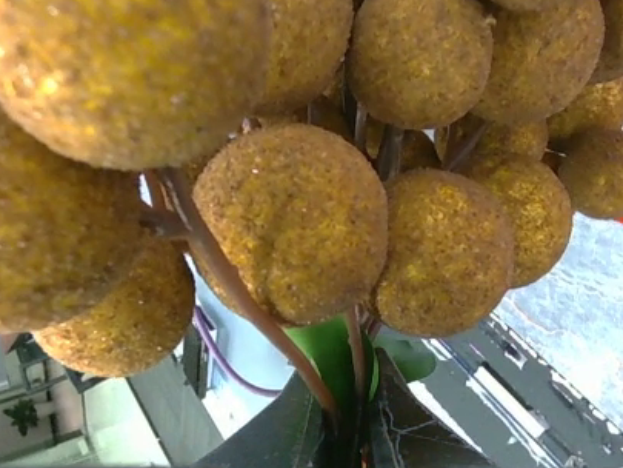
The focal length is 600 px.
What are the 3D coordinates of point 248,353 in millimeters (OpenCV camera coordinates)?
(-86, 164, 822)

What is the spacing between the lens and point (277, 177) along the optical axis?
8.0 centimetres

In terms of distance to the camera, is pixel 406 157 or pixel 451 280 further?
pixel 406 157

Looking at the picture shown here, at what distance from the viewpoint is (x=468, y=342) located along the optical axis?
476 millimetres

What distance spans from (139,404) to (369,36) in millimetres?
4880

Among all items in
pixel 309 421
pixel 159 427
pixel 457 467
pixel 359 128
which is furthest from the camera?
pixel 159 427

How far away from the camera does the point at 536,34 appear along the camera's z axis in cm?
10.0

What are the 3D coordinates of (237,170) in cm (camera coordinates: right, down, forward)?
(-1.0, -0.8, 8.2)

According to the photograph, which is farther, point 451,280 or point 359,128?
point 359,128

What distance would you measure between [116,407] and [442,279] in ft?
15.799

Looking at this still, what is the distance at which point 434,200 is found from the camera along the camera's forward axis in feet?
0.300

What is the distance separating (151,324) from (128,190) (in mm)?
28

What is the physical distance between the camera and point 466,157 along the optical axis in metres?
0.128

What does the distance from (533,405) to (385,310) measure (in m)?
0.385

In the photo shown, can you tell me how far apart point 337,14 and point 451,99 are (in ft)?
0.073

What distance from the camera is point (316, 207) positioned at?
0.079 m

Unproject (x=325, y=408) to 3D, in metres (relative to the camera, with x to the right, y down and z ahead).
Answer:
(0.003, 0.031, 0.106)

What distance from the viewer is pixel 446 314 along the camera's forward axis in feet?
0.306

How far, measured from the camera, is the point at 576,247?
0.379 m

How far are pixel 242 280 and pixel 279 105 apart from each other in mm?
33

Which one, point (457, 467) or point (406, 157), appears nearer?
point (457, 467)

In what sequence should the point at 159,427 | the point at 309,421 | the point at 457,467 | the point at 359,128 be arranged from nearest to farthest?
the point at 457,467 → the point at 309,421 → the point at 359,128 → the point at 159,427

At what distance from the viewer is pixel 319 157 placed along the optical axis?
0.266 ft
